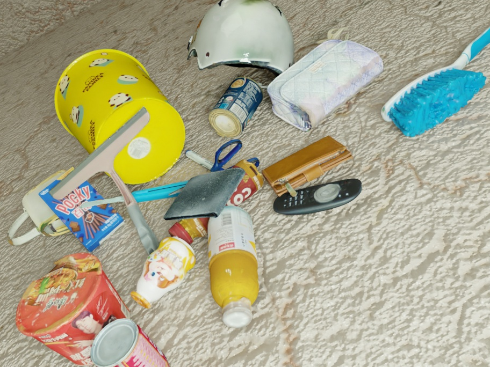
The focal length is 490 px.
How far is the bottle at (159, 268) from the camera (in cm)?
73.3
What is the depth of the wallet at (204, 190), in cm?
76.8
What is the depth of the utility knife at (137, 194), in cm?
90.7
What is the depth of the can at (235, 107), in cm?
100.1
